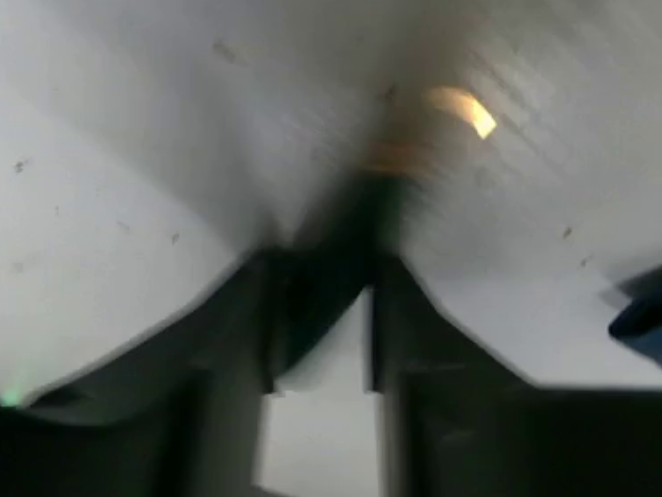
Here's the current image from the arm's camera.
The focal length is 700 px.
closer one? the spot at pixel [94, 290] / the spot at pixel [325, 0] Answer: The spot at pixel [325, 0]
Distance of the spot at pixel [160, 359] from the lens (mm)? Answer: 90 millimeters
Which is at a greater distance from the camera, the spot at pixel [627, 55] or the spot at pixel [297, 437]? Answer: The spot at pixel [297, 437]
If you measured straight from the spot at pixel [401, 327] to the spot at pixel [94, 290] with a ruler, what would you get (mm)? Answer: 87 millimeters
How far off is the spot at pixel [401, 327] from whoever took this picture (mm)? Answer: 102 millimeters
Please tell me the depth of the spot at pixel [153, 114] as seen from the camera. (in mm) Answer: 115 millimeters
